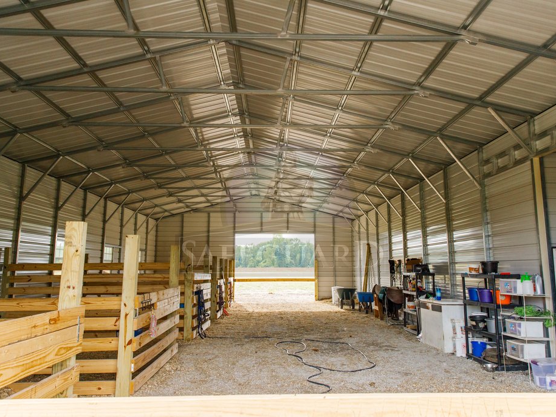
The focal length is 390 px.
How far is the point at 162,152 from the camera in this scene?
12.1m

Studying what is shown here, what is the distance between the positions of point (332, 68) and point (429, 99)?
204 centimetres

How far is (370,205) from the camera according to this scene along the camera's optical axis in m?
17.7

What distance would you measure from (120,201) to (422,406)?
17.1 m

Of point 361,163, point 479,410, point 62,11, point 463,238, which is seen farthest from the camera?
point 361,163

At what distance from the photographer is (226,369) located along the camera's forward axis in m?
6.88

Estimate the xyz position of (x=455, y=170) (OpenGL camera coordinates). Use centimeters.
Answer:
(463, 99, -1017)

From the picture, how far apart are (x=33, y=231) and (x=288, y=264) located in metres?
34.2

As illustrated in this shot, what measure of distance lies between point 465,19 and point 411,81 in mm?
1984

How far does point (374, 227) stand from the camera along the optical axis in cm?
1773

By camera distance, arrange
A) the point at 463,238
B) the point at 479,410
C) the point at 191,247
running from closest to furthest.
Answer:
1. the point at 479,410
2. the point at 463,238
3. the point at 191,247

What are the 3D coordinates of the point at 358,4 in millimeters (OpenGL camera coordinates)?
(1094, 2779, -5328)

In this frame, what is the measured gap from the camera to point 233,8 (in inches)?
255

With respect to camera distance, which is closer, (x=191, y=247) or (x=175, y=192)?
(x=175, y=192)

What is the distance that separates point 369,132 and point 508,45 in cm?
478

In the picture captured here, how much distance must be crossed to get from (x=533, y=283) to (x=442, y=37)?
4.50 metres

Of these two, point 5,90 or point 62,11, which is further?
point 5,90

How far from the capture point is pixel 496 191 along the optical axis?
8.34m

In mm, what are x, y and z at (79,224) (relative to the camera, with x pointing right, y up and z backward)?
(-1541, -121, -3066)

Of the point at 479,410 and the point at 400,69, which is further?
the point at 400,69

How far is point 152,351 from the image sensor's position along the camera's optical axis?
241 inches

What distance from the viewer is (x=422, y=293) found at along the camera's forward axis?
36.0 ft

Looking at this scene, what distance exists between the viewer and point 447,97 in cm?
713
